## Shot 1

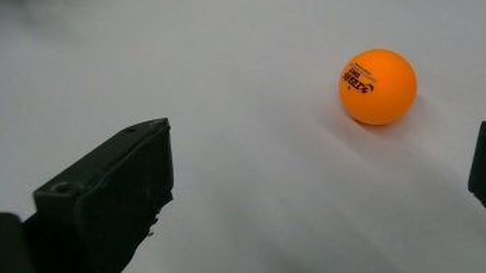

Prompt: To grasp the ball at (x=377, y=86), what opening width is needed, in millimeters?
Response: 38 mm

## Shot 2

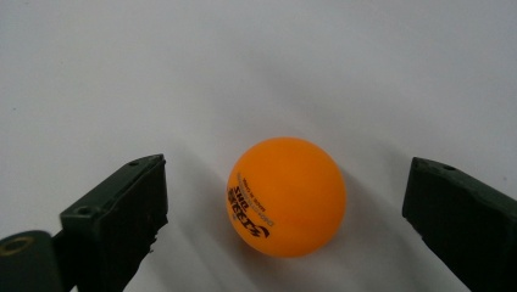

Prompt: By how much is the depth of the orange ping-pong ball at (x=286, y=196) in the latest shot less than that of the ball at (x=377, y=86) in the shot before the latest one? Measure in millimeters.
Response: 69 mm

